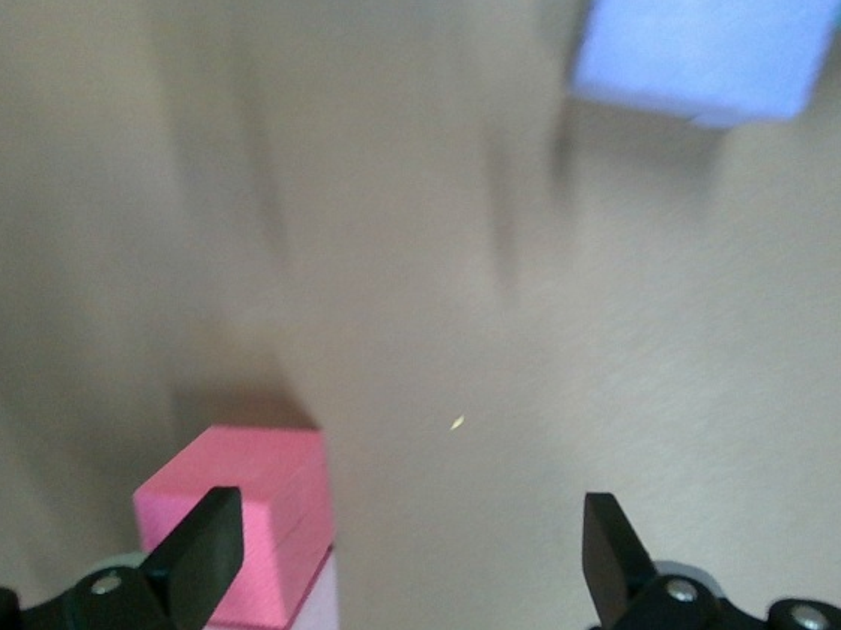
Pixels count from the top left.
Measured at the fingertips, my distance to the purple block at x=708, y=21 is 160 mm.
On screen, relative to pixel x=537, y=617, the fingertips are higher.
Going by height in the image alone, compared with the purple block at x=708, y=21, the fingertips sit lower.
